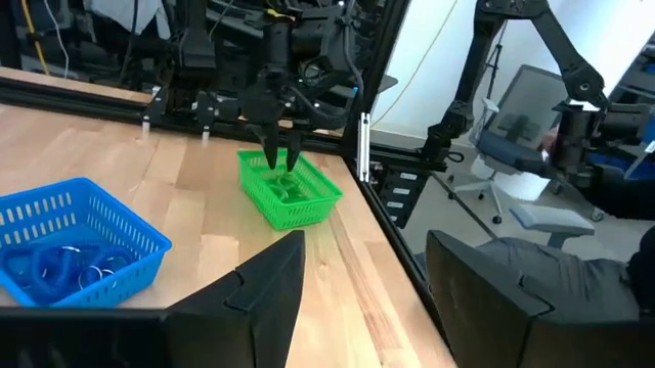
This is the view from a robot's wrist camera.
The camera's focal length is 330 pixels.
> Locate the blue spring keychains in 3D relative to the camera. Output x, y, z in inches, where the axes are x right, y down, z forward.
-11.0, 3.1, 12.7
